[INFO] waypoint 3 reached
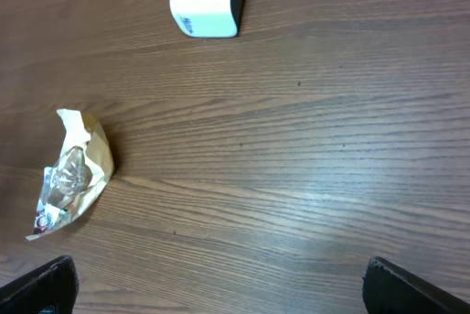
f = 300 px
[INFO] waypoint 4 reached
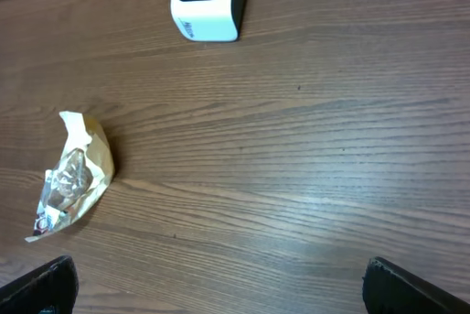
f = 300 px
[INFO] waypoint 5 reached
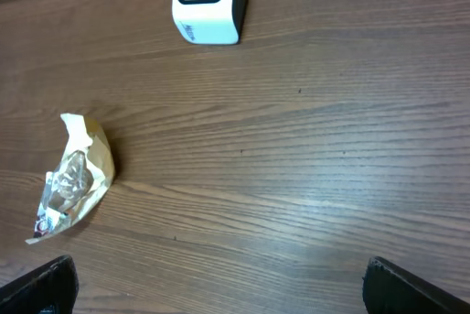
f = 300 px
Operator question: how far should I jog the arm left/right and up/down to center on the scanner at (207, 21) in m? left by 0.018, up by 0.080
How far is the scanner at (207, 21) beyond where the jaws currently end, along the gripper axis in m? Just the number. 0.368
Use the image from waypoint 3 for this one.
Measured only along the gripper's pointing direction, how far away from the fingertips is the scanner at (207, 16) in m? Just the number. 0.371
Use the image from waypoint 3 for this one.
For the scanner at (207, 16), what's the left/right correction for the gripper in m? left by 0.018
